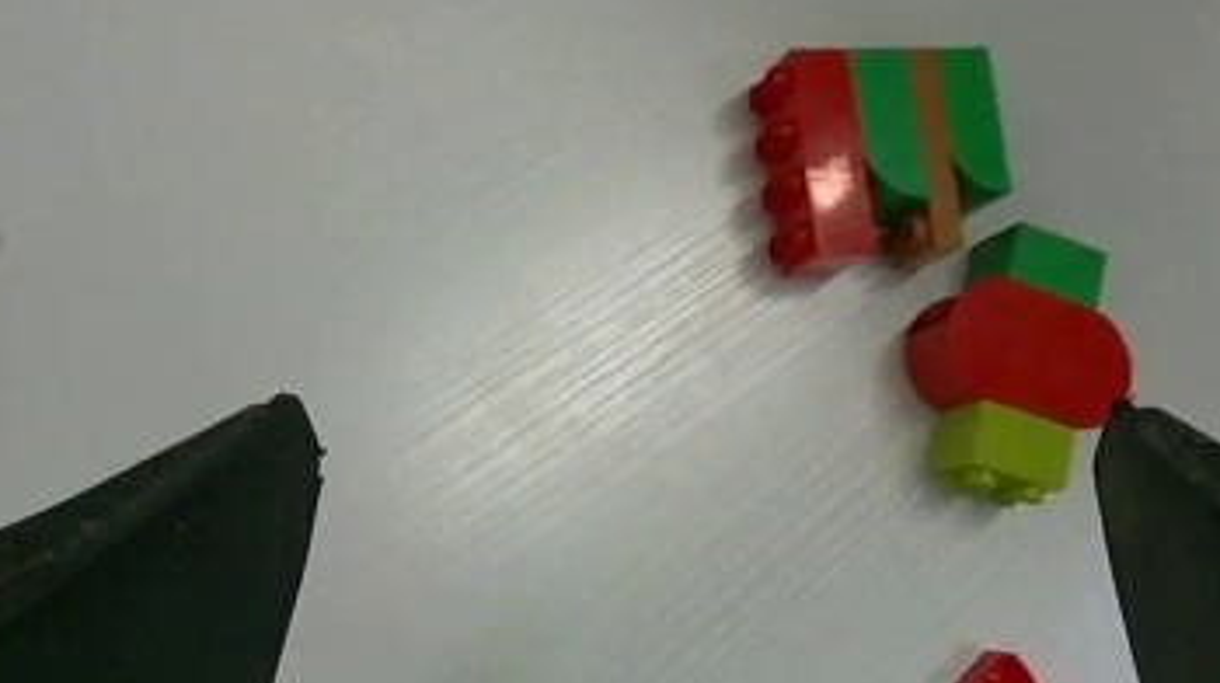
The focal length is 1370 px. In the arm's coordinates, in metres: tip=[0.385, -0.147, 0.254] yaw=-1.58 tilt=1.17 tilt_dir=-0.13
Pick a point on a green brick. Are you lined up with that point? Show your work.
Green brick: pixel (1033, 256)
Going straight down, the gripper lands at: (480, 576)
Error right in the image ≈ 0.157 m
Error up in the image ≈ 0.095 m
Image right, in the arm's axes = (cos(yaw), sin(yaw)) = (cos(-1.58), sin(-1.58)) = (-0.009, -1.000)
Image up, in the arm's axes = (-sin(yaw), cos(yaw)) = (1.000, -0.009)
Move = error right × image right + error up × image up = 0.157 × (-0.009, -1.000) + 0.095 × (1.000, -0.009) = (0.094, -0.158) m
New position = tip + move = (0.385, -0.147) + (0.094, -0.158) = (0.479, -0.305) m
Length of the move = √(0.094² + (-0.158)²) = 0.184 m
Lined up (within 0.02 m)? 0.184 ≥ 0.02, so no
